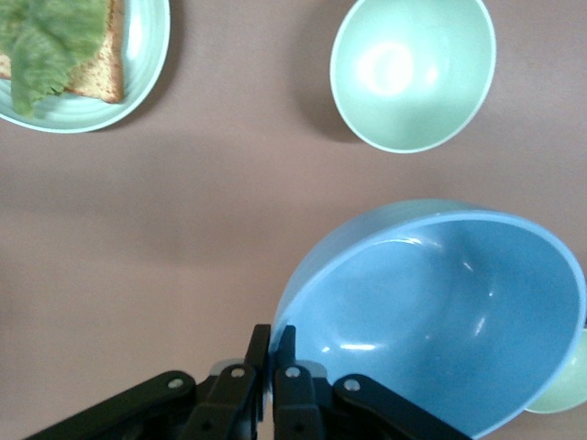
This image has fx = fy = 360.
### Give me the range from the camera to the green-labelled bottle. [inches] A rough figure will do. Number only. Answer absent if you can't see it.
absent

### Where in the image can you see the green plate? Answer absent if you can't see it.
<138, 64>

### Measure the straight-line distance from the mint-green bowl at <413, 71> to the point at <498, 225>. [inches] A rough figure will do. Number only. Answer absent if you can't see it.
9

